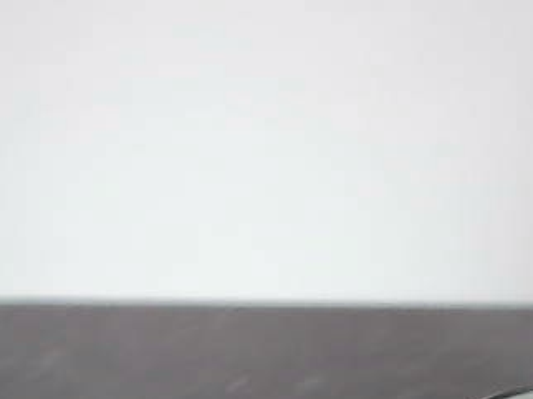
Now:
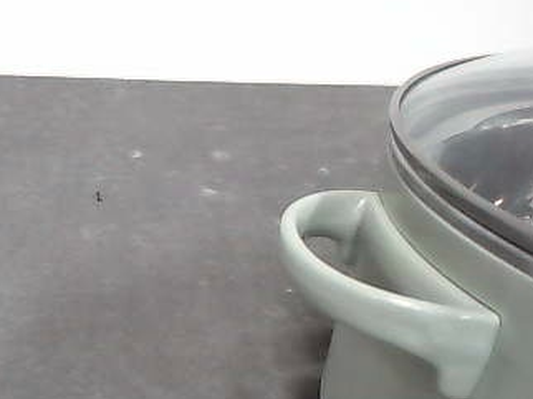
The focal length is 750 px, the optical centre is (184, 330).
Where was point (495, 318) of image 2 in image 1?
out of view
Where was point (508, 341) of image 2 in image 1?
out of view
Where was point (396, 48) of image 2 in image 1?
[465, 274]
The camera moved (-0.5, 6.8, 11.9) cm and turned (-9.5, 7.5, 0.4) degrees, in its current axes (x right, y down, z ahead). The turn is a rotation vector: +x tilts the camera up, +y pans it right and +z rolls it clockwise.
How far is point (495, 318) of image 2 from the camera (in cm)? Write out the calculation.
Same point in image 1: out of view, so can't triangulate
Estimated depth ≈ 17.8 cm
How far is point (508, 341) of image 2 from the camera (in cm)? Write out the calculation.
Same point in image 1: out of view, so can't triangulate
Estimated depth ≈ 17.7 cm
